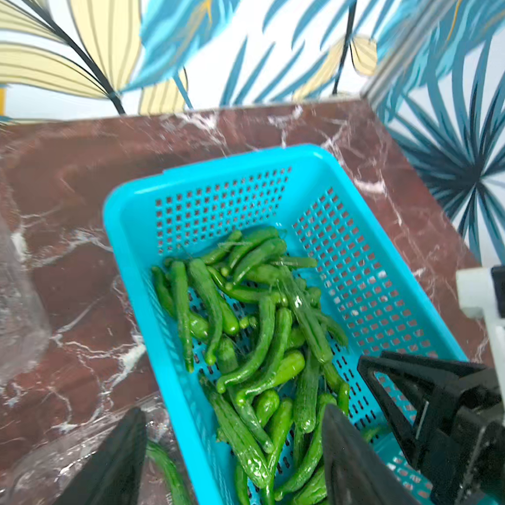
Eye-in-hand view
[request] What is the projected distance from the fingertips to the pepper at <172, 478> along the approach direction in mm?
[reply] 82
[request] Estimate how far the pepper at <172, 478> sits to the left or right of the gripper tips. Answer in mm. Count left as positive.
[reply] 51
